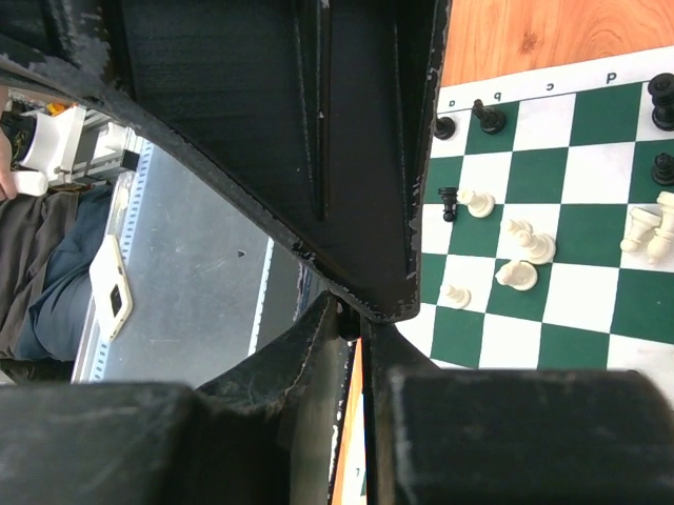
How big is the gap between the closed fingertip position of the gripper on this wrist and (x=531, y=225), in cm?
18.0

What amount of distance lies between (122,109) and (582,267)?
25.3 cm

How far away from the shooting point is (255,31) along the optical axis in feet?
0.279

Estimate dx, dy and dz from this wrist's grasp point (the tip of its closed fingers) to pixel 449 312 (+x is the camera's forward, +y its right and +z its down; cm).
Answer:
(15.7, 7.3, 2.4)

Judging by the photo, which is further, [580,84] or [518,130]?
[518,130]

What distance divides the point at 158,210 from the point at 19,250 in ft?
1.590

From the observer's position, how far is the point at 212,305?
0.512 metres

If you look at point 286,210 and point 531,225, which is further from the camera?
point 531,225

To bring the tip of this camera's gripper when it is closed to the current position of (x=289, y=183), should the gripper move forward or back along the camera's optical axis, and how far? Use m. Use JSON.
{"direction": "back", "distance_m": 0.054}

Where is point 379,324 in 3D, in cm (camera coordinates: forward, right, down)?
(11.1, 1.1, 1.8)

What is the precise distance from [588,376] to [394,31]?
0.083 metres

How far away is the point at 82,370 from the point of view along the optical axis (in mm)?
716

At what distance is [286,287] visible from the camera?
1.408 ft

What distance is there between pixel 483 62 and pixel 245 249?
0.971 feet

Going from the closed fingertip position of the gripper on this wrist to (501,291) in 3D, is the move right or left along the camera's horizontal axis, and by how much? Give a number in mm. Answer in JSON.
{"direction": "right", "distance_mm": 101}

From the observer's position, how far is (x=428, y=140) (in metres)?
0.098

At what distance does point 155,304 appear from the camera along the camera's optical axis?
0.602 meters

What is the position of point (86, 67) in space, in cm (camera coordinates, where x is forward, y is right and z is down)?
(7.1, -3.8, -2.8)

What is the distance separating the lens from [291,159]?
94 mm

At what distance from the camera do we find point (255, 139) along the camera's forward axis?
9.0 centimetres

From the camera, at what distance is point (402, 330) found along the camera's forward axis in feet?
1.083

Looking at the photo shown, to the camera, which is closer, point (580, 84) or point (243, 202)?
point (243, 202)

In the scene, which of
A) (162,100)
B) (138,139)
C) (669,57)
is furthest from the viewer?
(138,139)

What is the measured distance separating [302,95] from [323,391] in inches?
2.48

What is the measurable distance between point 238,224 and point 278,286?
107 mm

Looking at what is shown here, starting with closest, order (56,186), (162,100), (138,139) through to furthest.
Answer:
(162,100), (138,139), (56,186)

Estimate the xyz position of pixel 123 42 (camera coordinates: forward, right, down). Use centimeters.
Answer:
(7.8, -3.6, -3.5)
